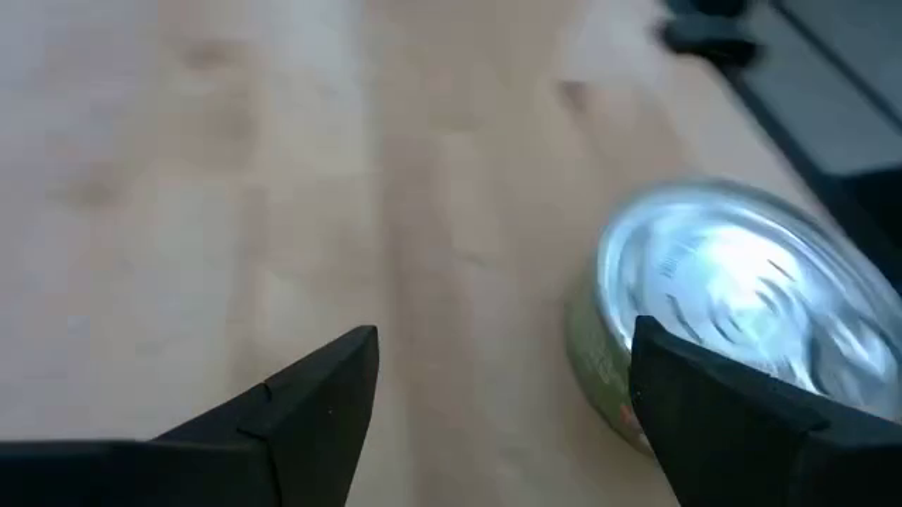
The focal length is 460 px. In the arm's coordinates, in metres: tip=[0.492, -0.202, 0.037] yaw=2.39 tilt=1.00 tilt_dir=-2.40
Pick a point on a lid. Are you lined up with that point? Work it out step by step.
Lid: pixel (719, 262)
Where the gripper would land, going straight down: (475, 389)
Offset right in the image ≈ 0.065 m
Offset up in the image ≈ 0.025 m
Image right, in the arm's axes = (cos(yaw), sin(yaw)) = (cos(2.39), sin(2.39)) = (-0.731, 0.683)
Image up, in the arm's axes = (-sin(yaw), cos(yaw)) = (-0.683, -0.731)
Move = offset right × image right + offset up × image up = 0.065 × (-0.731, 0.683) + 0.025 × (-0.683, -0.731) = (-0.065, 0.026) m
Goal = tip + move = (0.492, -0.202) + (-0.065, 0.026) = (0.427, -0.176) m
Distance to move = √((-0.065)² + 0.026²) = 0.070 m
Lined up (within 0.02 m)? 0.070 ≥ 0.02, so no
